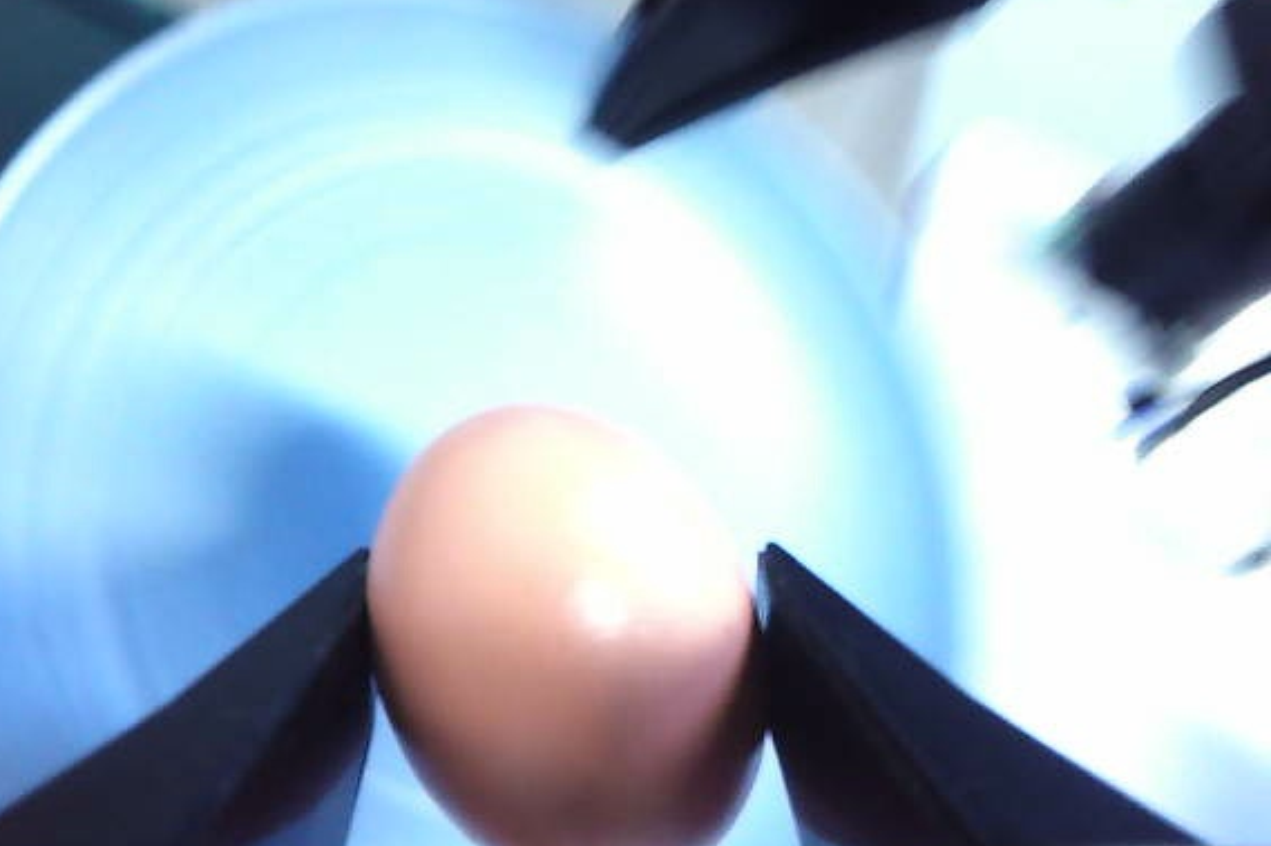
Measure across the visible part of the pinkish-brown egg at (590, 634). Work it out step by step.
Real size ≈ 3.9 cm
Opposite edges: (378, 654), (754, 619)
Apparent size = √((754 - 378)² + (654 - 619)²) = 378 px
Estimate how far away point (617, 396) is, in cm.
22.3
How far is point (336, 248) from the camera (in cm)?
20.4
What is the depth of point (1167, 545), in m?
0.330
